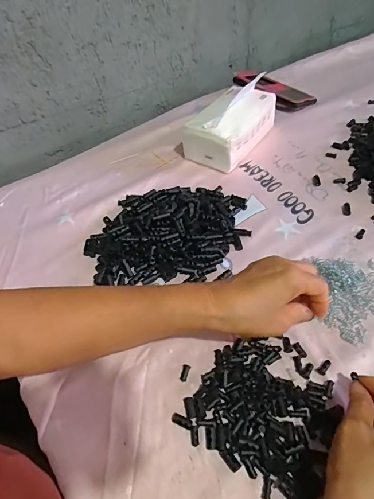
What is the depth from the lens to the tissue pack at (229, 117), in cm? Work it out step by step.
Edges: (191, 161), (275, 94)
True size across the line of sight ≈ 17.8 cm
Size in pixels = sqrt((275 - 191)^2 + (161 - 94)^2) = 107 px
Focal length ≈ 360 px
Distance = focal length * true size / size in pixels = 360 * 17.8 / 107 = 59.9 cm
